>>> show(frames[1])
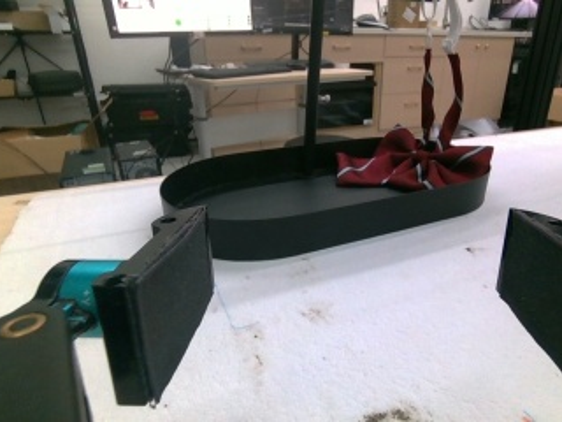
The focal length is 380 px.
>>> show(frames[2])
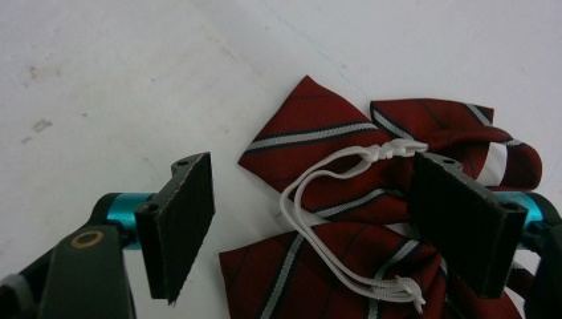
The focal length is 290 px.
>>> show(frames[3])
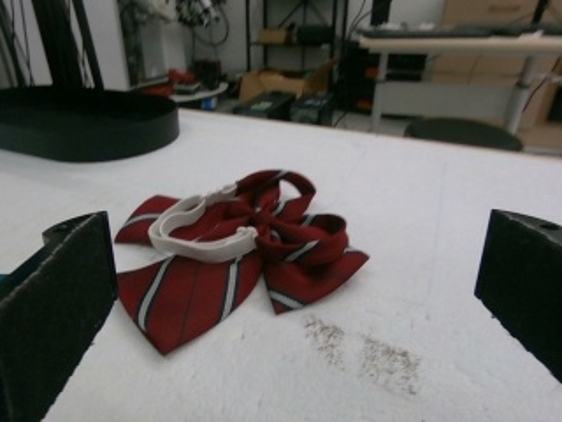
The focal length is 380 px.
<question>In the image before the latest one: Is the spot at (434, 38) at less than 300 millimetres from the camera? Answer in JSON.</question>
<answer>{"result": true}</answer>
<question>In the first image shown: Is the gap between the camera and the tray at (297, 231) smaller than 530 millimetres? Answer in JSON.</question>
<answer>{"result": true}</answer>
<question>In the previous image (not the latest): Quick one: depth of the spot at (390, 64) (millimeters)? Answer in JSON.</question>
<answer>{"result_mm": 162}</answer>
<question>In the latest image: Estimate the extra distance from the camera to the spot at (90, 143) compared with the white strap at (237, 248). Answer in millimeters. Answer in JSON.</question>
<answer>{"result_mm": 135}</answer>
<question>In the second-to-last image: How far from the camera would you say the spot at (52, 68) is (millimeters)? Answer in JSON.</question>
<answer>{"result_mm": 154}</answer>
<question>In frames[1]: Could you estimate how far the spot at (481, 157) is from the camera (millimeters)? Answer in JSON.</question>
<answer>{"result_mm": 351}</answer>
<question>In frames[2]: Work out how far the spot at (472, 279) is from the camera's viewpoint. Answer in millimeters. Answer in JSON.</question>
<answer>{"result_mm": 72}</answer>
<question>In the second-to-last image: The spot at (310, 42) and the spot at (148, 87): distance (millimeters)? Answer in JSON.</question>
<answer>{"result_mm": 92}</answer>
